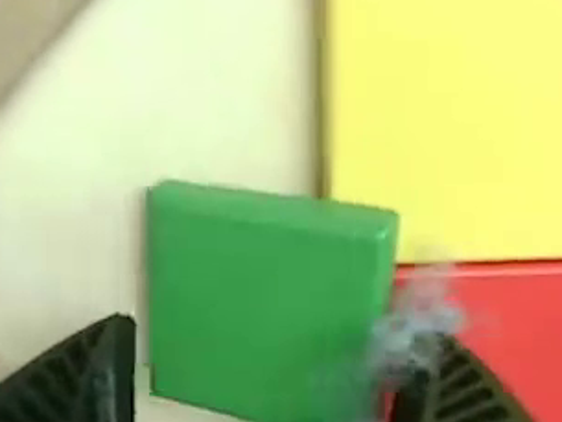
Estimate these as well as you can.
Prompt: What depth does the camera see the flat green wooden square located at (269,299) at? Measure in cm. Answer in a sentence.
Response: Looking through the camera, the flat green wooden square located at (269,299) is about 12.0 centimetres away.

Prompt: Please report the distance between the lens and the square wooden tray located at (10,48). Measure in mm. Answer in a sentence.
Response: Along the camera's viewing axis, the square wooden tray located at (10,48) is 110 millimetres out.

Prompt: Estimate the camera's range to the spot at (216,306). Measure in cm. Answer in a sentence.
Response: The spot at (216,306) appears at a camera distance of 12.3 centimetres.

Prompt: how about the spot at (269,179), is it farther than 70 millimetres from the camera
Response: Yep

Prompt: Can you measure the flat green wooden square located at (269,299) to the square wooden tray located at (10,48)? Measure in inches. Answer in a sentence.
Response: The Euclidean distance from the flat green wooden square located at (269,299) to the square wooden tray located at (10,48) measures 2.0 inches.

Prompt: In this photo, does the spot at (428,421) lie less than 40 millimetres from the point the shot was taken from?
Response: Nope

